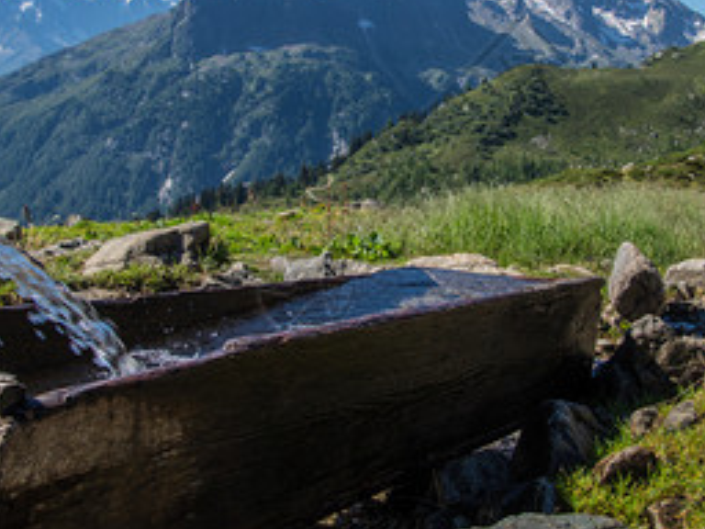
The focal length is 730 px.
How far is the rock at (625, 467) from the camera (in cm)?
378.7
